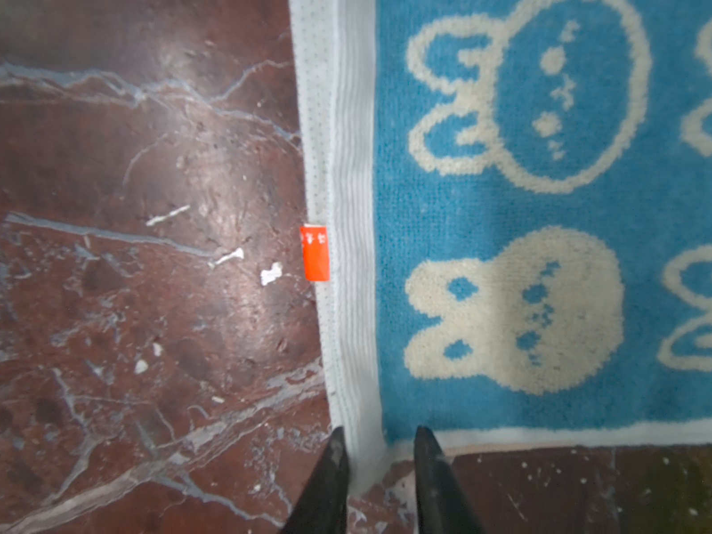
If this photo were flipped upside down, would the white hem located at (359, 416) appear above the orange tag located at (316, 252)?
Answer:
yes
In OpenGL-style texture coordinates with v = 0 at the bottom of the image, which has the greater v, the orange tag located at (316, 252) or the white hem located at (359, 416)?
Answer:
the orange tag
